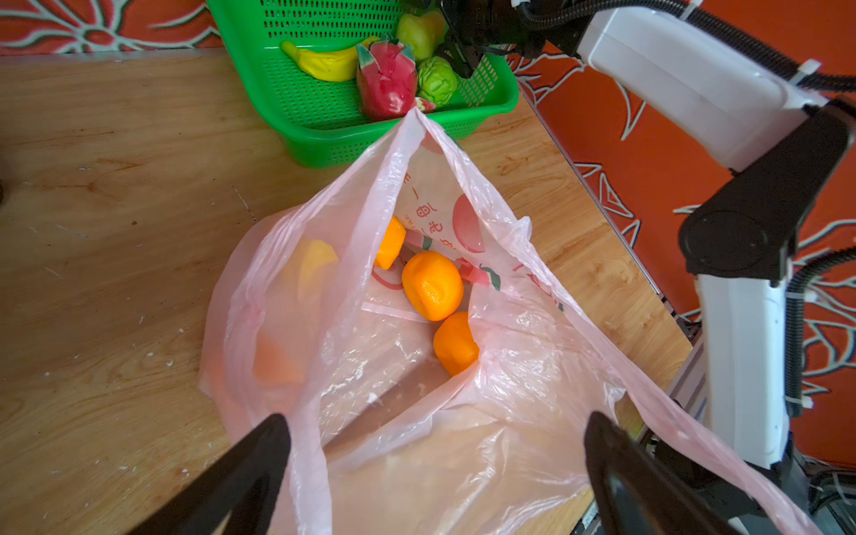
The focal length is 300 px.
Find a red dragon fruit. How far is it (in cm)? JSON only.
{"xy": [388, 65], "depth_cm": 39.7}
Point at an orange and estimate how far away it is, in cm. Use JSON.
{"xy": [432, 281], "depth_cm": 32.9}
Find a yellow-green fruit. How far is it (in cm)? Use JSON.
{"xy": [325, 65], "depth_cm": 43.1}
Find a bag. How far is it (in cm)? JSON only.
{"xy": [423, 452], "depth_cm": 32.2}
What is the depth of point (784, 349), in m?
0.247
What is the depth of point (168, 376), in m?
0.269
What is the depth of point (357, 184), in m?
0.190
